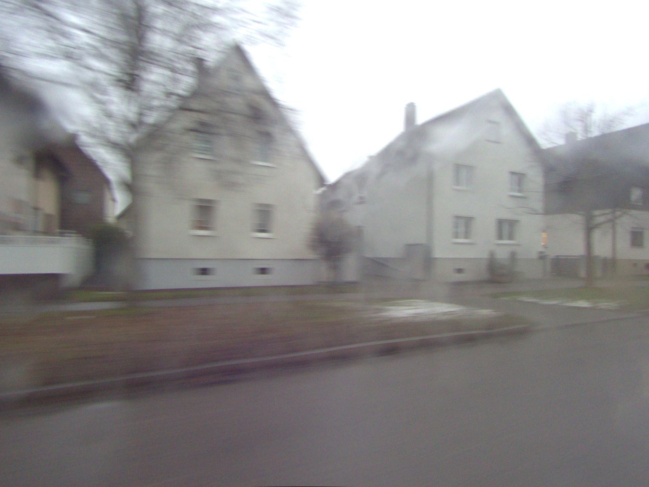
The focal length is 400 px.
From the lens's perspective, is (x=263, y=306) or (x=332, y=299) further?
(x=332, y=299)

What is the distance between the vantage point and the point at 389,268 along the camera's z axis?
23.5m

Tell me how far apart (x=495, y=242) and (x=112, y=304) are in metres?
20.3

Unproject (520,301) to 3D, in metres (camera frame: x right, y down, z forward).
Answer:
(5.55, 1.59, 11.64)

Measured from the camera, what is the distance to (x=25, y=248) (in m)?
10.7

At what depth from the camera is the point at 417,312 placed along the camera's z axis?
8.19 m

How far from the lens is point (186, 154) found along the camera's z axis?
47.9 ft

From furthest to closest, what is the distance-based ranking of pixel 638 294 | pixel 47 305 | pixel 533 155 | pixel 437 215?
1. pixel 533 155
2. pixel 437 215
3. pixel 638 294
4. pixel 47 305

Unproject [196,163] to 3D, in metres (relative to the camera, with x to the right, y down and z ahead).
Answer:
(-4.83, -2.88, 14.83)

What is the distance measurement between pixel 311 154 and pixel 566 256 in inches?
931

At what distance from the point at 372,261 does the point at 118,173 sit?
1895 cm

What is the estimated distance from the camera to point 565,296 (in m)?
12.6

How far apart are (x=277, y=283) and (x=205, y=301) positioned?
5831 millimetres

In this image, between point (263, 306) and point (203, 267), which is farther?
point (203, 267)

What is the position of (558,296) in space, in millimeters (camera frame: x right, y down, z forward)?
(7277, 1584, 12834)

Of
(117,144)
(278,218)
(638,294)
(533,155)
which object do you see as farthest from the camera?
(533,155)

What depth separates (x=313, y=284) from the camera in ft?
47.6

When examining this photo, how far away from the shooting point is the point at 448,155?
2114cm

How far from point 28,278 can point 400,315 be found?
10.1 metres

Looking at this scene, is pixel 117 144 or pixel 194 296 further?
pixel 194 296

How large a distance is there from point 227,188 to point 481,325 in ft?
35.0

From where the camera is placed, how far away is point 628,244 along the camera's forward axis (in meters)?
29.1

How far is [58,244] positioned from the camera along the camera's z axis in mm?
11126
